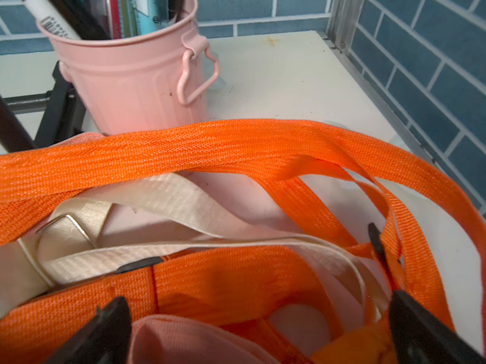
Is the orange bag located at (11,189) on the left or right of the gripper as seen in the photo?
left
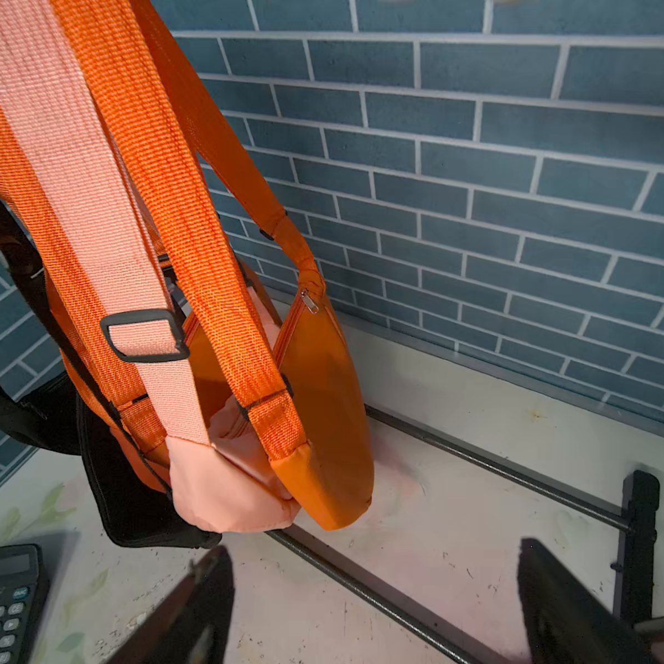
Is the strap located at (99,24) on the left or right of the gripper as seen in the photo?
left
